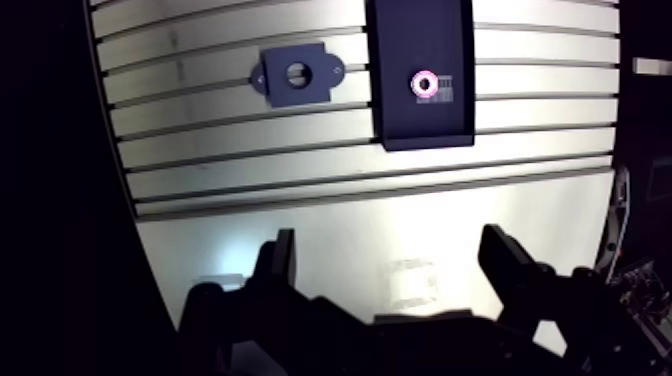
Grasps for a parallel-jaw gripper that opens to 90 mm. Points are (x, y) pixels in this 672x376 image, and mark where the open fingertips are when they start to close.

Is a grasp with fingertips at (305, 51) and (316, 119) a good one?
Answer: No

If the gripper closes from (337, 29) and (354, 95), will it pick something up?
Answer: No

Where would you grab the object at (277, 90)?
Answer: [[293, 39], [301, 108]]

